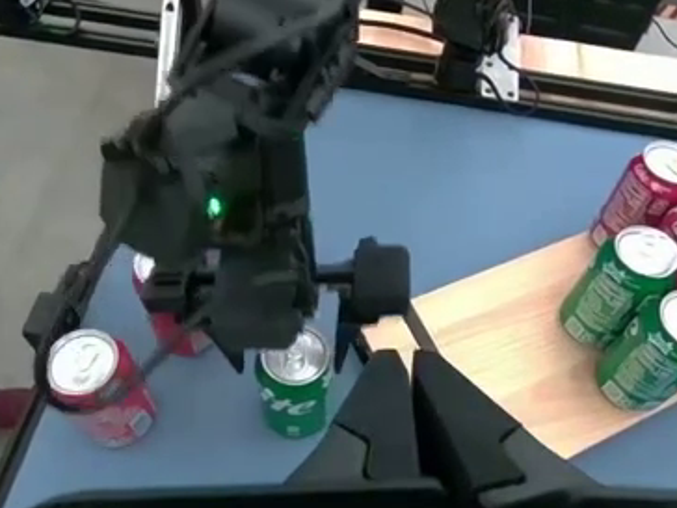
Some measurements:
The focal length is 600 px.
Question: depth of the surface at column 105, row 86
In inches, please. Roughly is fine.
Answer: ~81in.

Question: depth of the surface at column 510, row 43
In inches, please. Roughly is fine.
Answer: ~34in.

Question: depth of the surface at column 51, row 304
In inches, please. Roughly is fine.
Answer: ~22in.

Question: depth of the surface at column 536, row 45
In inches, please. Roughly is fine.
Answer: ~36in.

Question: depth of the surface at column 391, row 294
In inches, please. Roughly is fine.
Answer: ~16in.

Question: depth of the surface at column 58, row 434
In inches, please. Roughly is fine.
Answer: ~21in.

